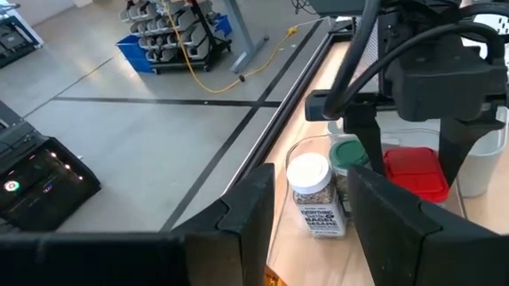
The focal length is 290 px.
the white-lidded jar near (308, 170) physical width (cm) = 4.4
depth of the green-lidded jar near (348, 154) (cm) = 29.3
